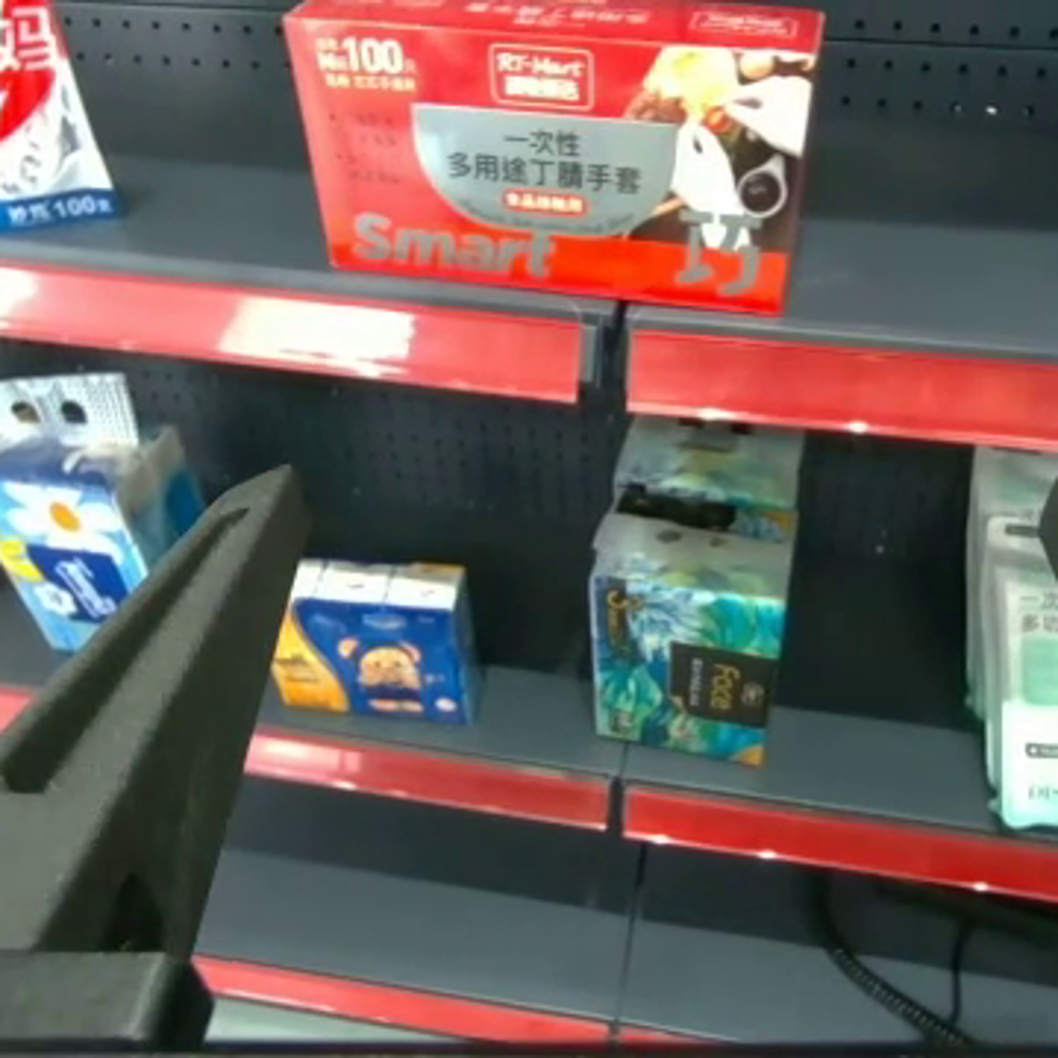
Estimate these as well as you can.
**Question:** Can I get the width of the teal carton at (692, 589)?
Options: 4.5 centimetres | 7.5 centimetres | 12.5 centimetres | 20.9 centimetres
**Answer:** 12.5 centimetres

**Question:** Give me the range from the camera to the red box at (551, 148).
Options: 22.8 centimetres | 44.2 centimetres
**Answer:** 44.2 centimetres

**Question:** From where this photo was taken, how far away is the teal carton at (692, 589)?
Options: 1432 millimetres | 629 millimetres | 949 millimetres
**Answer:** 629 millimetres

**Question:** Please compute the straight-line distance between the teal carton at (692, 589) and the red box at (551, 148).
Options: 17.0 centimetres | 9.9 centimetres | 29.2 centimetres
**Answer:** 29.2 centimetres

